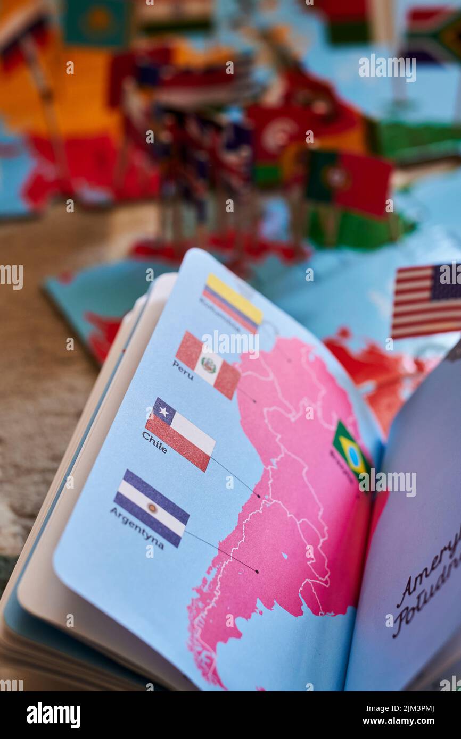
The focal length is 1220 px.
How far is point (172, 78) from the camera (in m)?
0.70
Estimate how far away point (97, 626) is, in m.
0.28
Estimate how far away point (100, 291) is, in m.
0.60
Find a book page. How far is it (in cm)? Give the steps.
Position in the image: (229, 495)
Edge pixels: (216, 261), (231, 687)
Size in the image = sqrt((231 - 216)^2 + (687 - 261)^2) = 426 px
Actual size: about 11.4 cm
Distance from the camera = focal length * actual size / size in the image = 1220 * 11.4 / 426 = 32.6 cm
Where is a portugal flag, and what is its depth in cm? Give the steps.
Position in the image: (349, 181)
Edge pixels: (307, 170), (388, 191)
Size in the image = sqrt((388 - 307)^2 + (191 - 170)^2) = 84 px
Actual size: about 4.0 cm
Distance from the camera = focal length * actual size / size in the image = 1220 * 4.0 / 84 = 58.1 cm
